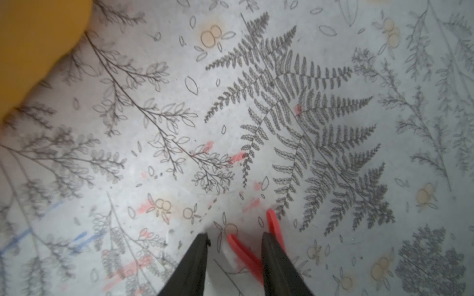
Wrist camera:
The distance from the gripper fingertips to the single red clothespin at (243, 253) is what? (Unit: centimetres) 1.0 centimetres, roughly.
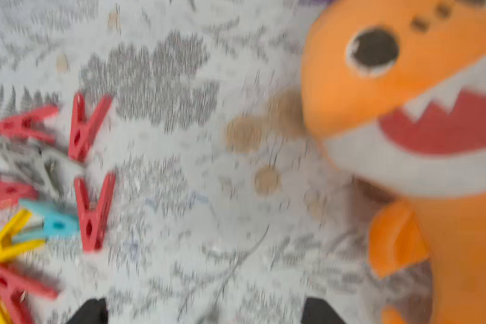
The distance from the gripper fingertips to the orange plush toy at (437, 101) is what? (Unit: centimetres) 13.1 centimetres, roughly.
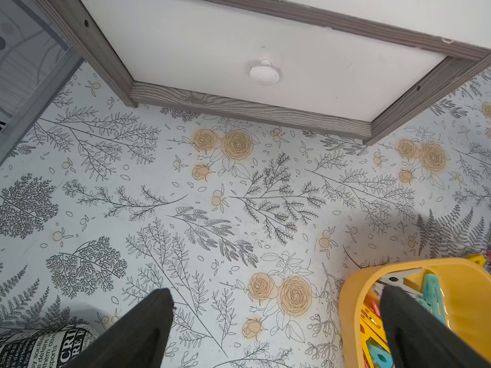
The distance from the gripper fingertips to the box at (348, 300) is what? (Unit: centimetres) 17.7 centimetres, roughly.
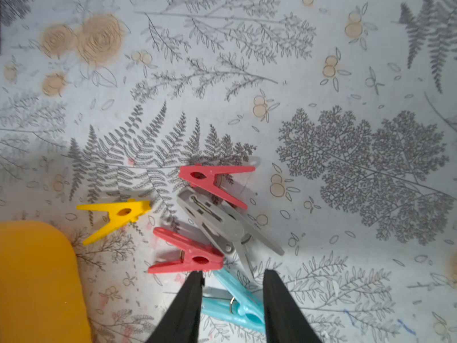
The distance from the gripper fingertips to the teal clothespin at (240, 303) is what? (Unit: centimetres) 5.0 centimetres, roughly.
